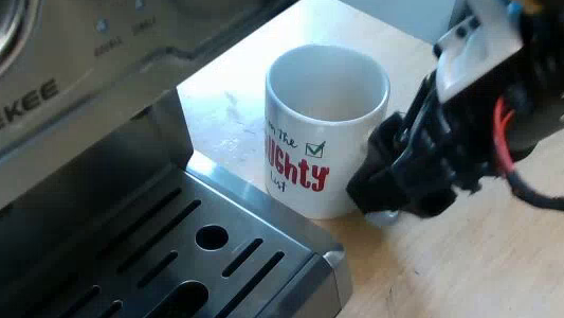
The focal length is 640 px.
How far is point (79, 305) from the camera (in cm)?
34.1
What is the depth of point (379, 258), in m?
0.451
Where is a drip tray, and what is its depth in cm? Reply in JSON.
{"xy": [206, 274], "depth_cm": 35.9}
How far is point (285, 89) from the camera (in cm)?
43.9
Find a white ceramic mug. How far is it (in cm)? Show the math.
Location: (326, 90)
Opposite edges: (266, 125), (367, 137)
Apparent size = √((367 - 266)² + (137 - 125)²) = 102 px
Real size ≈ 6.8 cm
Distance from the camera = focal length × real size / apparent size = 640 × 6.8 / 102 = 42.7 cm
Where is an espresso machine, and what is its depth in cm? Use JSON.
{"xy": [159, 289], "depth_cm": 35.0}
